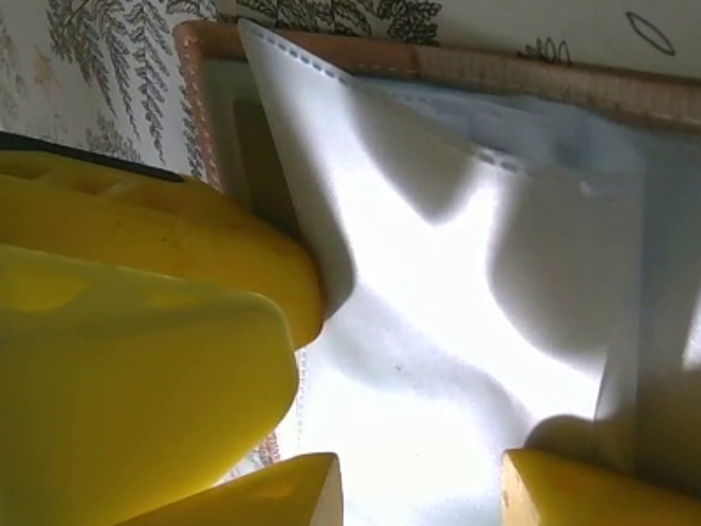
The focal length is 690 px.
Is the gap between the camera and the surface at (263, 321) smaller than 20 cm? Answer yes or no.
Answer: Yes
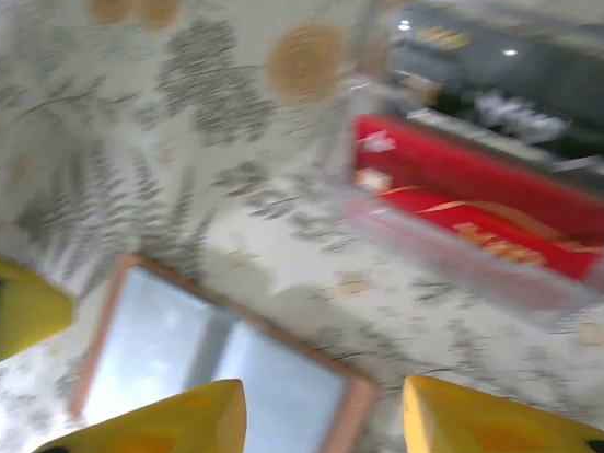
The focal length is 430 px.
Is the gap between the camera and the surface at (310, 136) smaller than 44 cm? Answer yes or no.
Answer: Yes
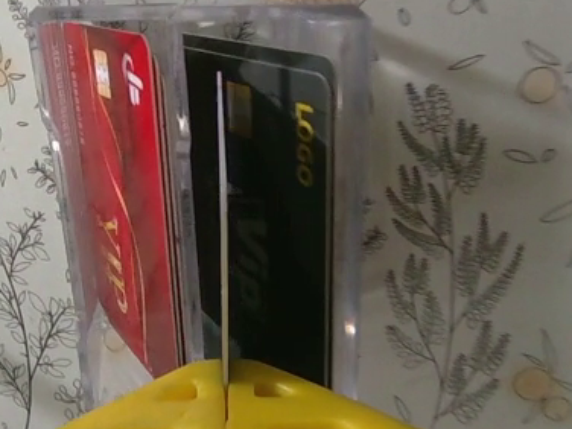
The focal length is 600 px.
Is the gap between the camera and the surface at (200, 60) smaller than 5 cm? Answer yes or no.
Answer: No
